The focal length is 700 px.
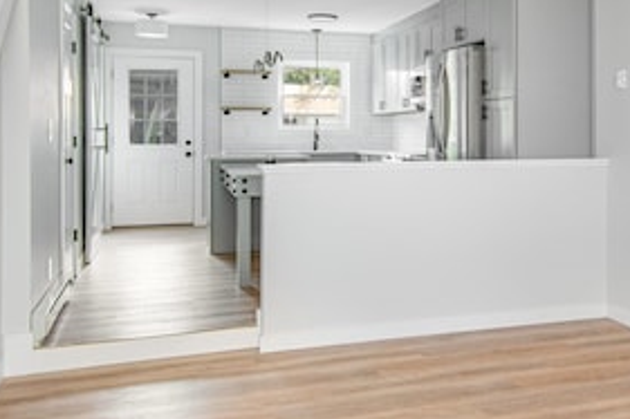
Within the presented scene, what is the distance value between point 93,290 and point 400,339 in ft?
7.44

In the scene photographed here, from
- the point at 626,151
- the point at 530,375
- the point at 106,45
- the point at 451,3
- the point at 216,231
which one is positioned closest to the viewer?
the point at 530,375

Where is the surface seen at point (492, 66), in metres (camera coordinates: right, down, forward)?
(1.24, -1.00, 4.66)

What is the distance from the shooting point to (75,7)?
5380 millimetres

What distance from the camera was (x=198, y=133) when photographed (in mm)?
8241

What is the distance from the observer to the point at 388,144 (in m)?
8.55

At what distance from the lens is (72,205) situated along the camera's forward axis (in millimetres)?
5384

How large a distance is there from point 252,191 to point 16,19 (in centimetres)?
174

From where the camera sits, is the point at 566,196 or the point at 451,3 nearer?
the point at 566,196

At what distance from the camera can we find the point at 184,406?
3.24m

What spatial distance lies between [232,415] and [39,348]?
49.2 inches

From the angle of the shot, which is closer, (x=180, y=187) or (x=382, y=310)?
(x=382, y=310)

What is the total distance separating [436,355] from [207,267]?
249 centimetres

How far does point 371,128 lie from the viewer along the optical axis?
28.2 feet

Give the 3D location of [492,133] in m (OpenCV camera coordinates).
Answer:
(1.24, -0.53, 4.70)

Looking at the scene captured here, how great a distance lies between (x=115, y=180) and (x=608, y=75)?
224 inches

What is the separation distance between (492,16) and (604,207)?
151cm

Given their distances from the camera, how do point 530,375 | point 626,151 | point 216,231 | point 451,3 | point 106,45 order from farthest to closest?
point 106,45, point 216,231, point 451,3, point 626,151, point 530,375

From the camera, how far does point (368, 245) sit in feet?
13.2

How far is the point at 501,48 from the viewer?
4.50 m

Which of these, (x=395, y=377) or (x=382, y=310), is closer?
(x=395, y=377)

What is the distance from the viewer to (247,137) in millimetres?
8330

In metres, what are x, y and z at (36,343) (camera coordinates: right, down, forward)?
(-1.36, 0.66, 3.84)
